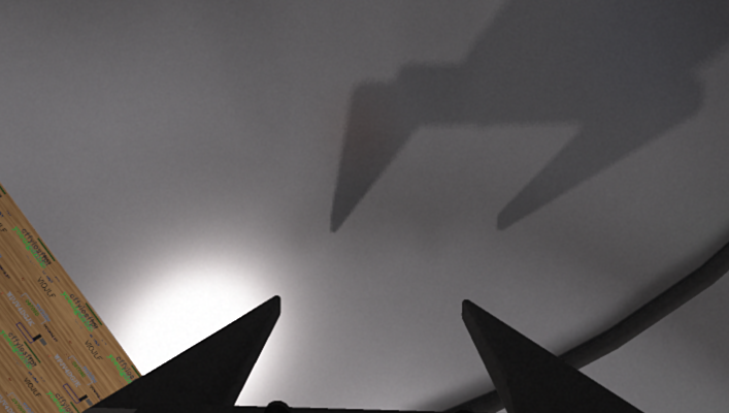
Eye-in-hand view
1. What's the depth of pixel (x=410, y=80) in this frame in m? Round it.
approx. 0.18 m
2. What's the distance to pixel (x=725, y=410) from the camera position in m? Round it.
approx. 0.21 m
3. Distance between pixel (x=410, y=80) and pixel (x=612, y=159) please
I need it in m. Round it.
approx. 0.09 m
